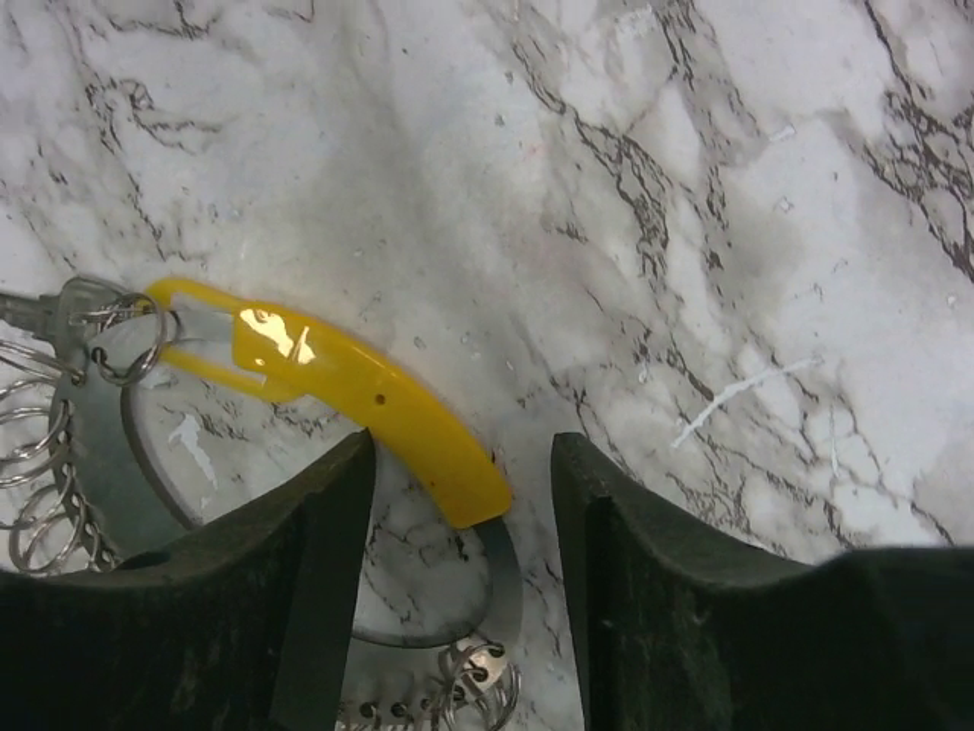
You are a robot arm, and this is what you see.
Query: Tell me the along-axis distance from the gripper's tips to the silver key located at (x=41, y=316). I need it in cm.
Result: Around 2.9 cm.
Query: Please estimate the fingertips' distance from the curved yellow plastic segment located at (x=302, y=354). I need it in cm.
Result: Around 4.5 cm.
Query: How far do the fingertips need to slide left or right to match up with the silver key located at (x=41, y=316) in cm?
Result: Left: 10.8 cm.
